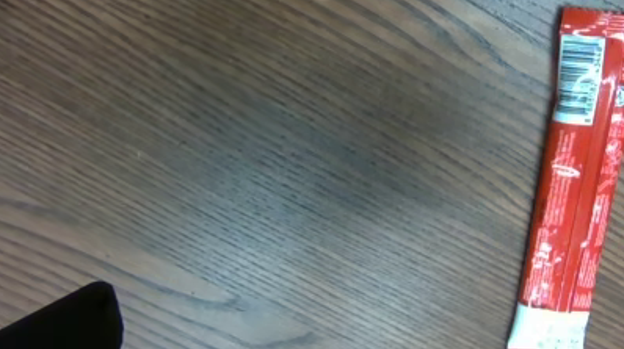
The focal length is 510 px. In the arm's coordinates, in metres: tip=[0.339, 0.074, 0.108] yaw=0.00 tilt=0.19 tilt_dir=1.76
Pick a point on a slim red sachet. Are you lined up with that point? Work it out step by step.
Slim red sachet: at (607, 38)
Going straight down, the gripper lands at: (390, 136)
Gap right in the picture ≈ 0.079 m
Gap up in the picture ≈ 0.041 m
Picture right, in the arm's axes = (cos(yaw), sin(yaw)) = (cos(0.00), sin(0.00)) = (1.000, 0.000)
Picture up, in the arm's axes = (-sin(yaw), cos(yaw)) = (0.000, 1.000)
Move = gap right × picture right + gap up × picture up = 0.079 × (1.000, 0.000) + 0.041 × (0.000, 1.000) = (0.079, 0.041) m
New position = tip + move = (0.339, 0.074) + (0.079, 0.041) = (0.418, 0.115) m
Length of the move = √(0.079² + 0.041²) = 0.089 m
Lined up (within 0.02 m)? 0.089 ≥ 0.02, so no
